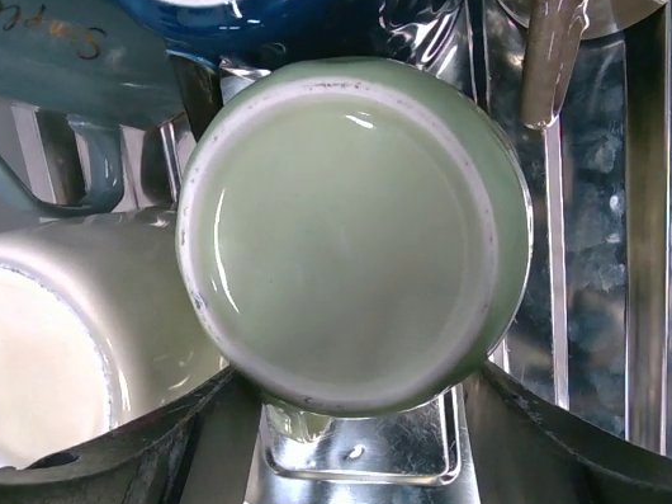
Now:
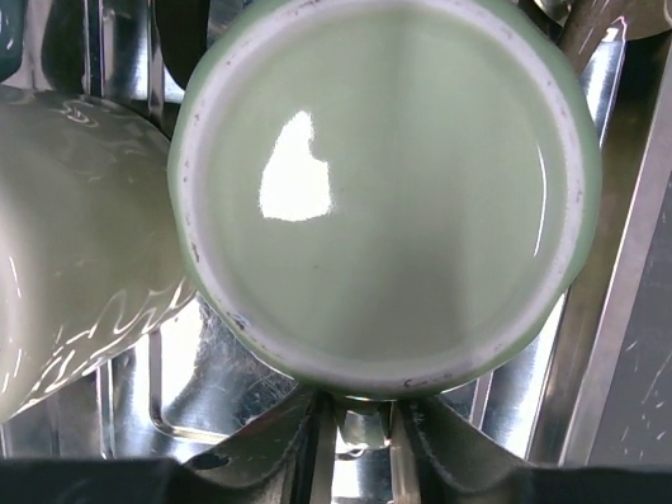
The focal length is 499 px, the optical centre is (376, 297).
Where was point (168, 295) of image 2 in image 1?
hidden
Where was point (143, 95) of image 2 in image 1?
hidden
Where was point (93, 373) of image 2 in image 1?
hidden
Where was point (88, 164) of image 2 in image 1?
[169, 259]
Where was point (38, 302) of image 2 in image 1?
[142, 372]
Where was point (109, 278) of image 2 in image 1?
[196, 345]
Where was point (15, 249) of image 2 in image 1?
[121, 334]
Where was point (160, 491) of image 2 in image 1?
on the gripper
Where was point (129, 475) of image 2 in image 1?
on the gripper
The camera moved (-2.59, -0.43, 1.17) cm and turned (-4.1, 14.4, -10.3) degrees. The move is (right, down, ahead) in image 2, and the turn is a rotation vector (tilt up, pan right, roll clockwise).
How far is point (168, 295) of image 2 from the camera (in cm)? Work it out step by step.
Match in image 1: hidden, so can't triangulate
Depth ~ 15.7 cm
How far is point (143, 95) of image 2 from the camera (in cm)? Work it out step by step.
Match in image 1: hidden, so can't triangulate
Depth ~ 17.0 cm
